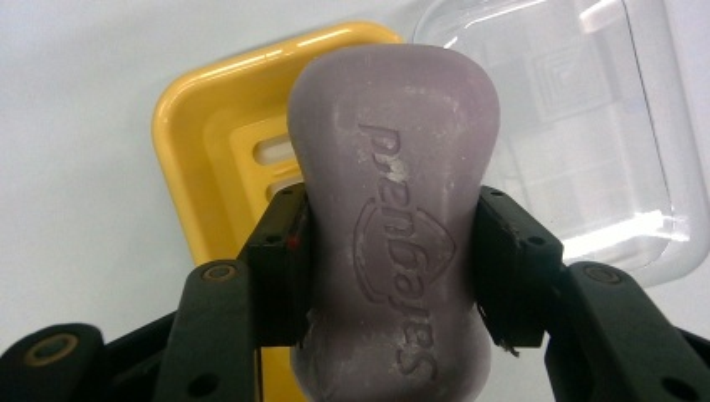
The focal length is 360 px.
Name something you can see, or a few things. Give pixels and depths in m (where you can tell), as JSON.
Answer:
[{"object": "yellow soap dish", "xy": [223, 159], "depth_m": 0.140}, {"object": "clear plastic lid", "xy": [576, 126]}]

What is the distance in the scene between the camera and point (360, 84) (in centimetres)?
7.4

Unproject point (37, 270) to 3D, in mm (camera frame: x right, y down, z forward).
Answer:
(-140, 31, 159)

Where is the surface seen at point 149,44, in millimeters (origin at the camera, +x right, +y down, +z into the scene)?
(-85, -65, 150)

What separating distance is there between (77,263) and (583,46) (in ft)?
0.77

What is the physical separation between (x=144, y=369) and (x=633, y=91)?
19.2cm

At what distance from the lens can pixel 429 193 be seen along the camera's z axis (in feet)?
0.24

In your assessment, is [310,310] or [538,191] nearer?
[310,310]

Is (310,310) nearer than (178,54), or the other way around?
(310,310)

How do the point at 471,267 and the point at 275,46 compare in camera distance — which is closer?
the point at 471,267

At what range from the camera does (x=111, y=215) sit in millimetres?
157

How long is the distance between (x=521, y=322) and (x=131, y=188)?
0.16 m

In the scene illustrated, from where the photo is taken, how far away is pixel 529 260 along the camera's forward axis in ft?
0.23

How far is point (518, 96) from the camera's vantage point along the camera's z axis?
151mm

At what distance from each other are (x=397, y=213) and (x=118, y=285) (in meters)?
0.15

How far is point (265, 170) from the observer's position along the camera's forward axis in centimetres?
14.5

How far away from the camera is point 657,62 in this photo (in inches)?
5.90

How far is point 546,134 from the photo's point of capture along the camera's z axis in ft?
0.50
